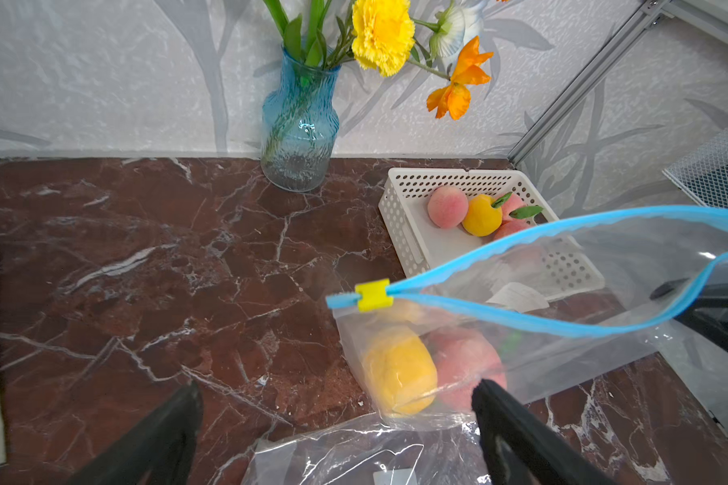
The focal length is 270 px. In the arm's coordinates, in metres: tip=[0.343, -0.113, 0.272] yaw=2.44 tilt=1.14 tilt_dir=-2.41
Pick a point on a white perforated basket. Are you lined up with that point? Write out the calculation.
White perforated basket: at (401, 222)
Going straight down, the gripper lands at: (273, 440)
Gap right in the picture ≈ 0.166 m
Gap up in the picture ≈ 0.281 m
Picture right, in the arm's axes = (cos(yaw), sin(yaw)) = (cos(2.44), sin(2.44)) = (-0.764, 0.645)
Picture up, in the arm's axes = (-sin(yaw), cos(yaw)) = (-0.645, -0.764)
Move = gap right × picture right + gap up × picture up = 0.166 × (-0.764, 0.645) + 0.281 × (-0.645, -0.764) = (-0.308, -0.108) m
Goal = tip + move = (0.343, -0.113) + (-0.308, -0.108) = (0.035, -0.221) m
Distance to move = √((-0.308)² + (-0.108)²) = 0.326 m
Lined up (within 0.02 m)? 0.326 ≥ 0.02, so no
